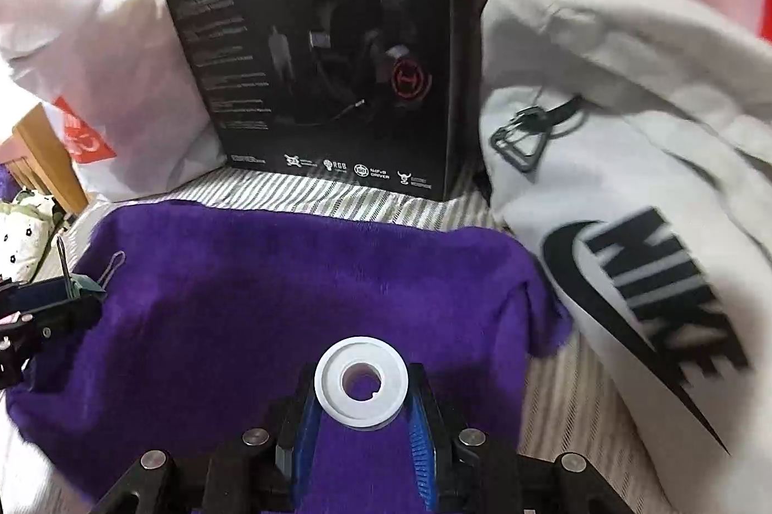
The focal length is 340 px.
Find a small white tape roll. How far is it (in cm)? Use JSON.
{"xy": [355, 358], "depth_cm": 10.3}
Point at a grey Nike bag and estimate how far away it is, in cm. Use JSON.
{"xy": [640, 245], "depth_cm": 10.7}
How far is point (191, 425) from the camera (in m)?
0.167
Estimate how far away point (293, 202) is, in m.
0.267
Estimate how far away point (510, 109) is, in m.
0.165
